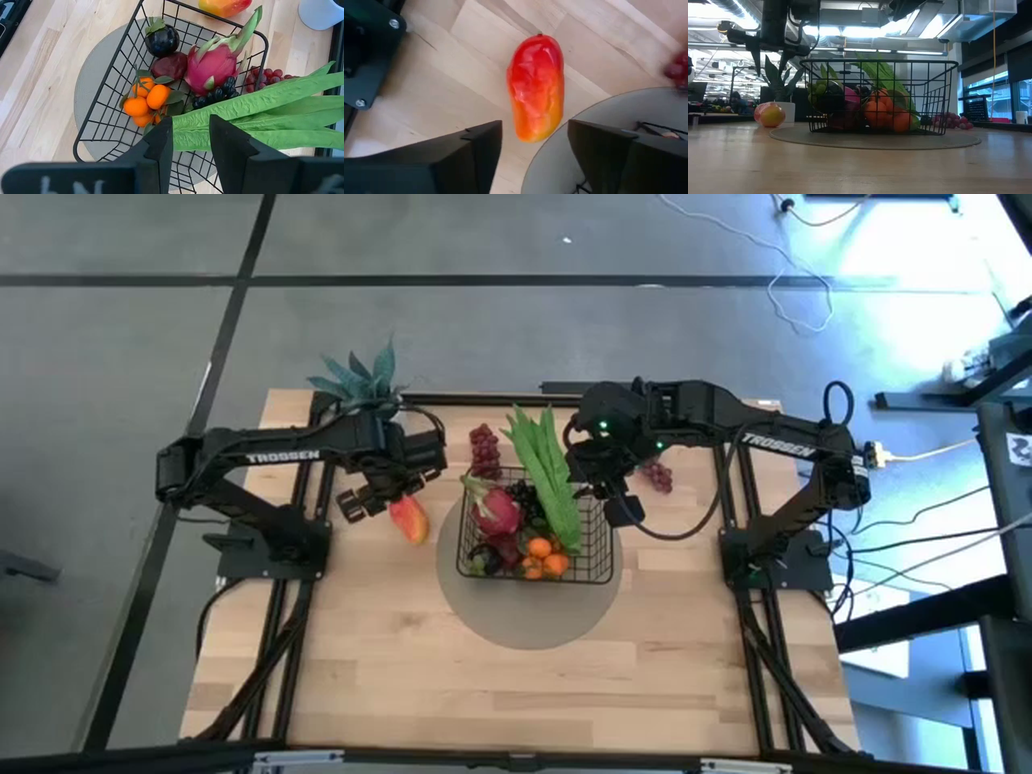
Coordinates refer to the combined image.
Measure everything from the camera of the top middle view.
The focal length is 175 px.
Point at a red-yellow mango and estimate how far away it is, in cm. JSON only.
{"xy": [536, 85], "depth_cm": 17.2}
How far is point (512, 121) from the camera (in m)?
0.241
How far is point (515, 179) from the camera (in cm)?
27.0
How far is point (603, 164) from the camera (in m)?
0.076
